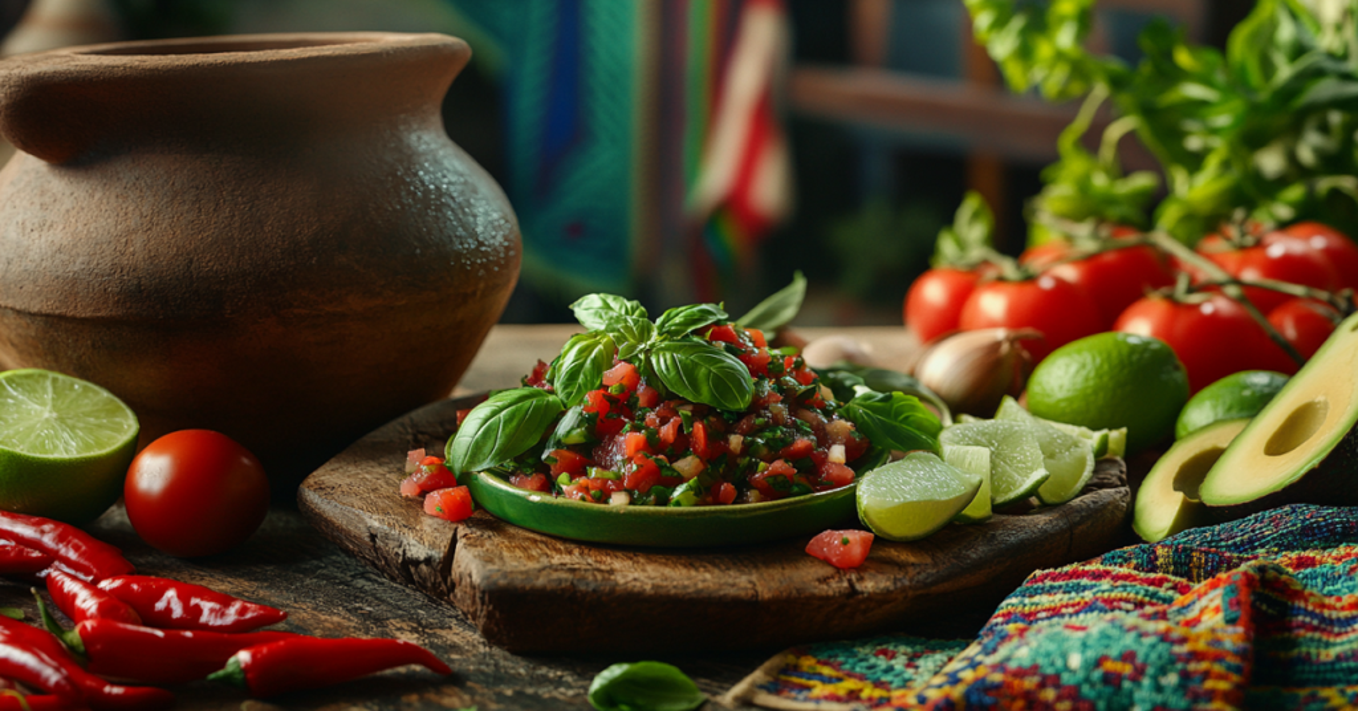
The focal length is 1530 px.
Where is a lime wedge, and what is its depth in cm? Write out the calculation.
Location: (914, 496)
Endpoints: (858, 510), (979, 480)
Apparent size = sqrt((979 - 858)**2 + (510 - 480)**2) = 125 px
Physical size ~ 4.0 cm
Depth = focal length * physical size / apparent size = 1530 * 4.0 / 125 = 49.0 cm
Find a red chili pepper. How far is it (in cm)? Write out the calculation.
Location: (320, 663)
Endpoints: (208, 677), (444, 663)
Apparent size = sqrt((444 - 208)**2 + (677 - 663)**2) = 236 px
Physical size ~ 6.9 cm
Depth = focal length * physical size / apparent size = 1530 * 6.9 / 236 = 44.7 cm
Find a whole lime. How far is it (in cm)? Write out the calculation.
Location: (1113, 386)
Endpoints: (1028, 380), (1187, 393)
Apparent size = sqrt((1187 - 1028)**2 + (393 - 380)**2) = 160 px
Physical size ~ 6.4 cm
Depth = focal length * physical size / apparent size = 1530 * 6.4 / 160 = 61.2 cm
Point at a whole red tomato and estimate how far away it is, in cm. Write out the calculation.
Location: (1206, 336)
Endpoints: (1123, 312), (1296, 365)
Apparent size = sqrt((1296 - 1123)**2 + (365 - 312)**2) = 181 px
Physical size ~ 8.1 cm
Depth = focal length * physical size / apparent size = 1530 * 8.1 / 181 = 68.5 cm
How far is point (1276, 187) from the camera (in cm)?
82.8
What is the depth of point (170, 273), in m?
0.56
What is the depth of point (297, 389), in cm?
58.5
